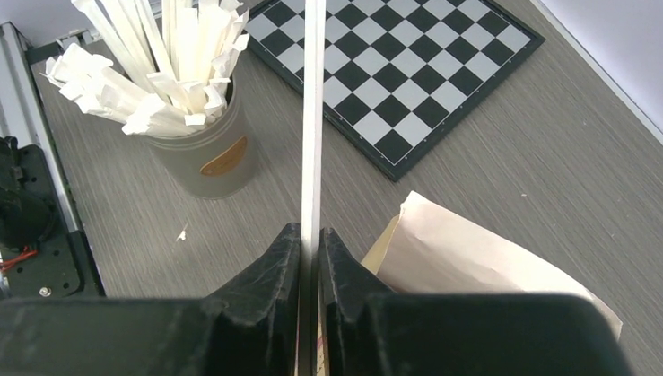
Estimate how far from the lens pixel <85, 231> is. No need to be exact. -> It's about 44 cm away.
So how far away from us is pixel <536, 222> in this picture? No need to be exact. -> Somewhere near 48 cm.
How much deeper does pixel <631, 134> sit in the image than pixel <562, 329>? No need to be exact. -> Something like 50 cm.
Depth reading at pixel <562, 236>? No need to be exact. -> Approximately 47 cm.
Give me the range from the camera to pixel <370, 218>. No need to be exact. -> The camera is 47 cm from pixel <370, 218>.
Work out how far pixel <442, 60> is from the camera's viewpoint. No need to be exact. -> The camera is 53 cm from pixel <442, 60>.
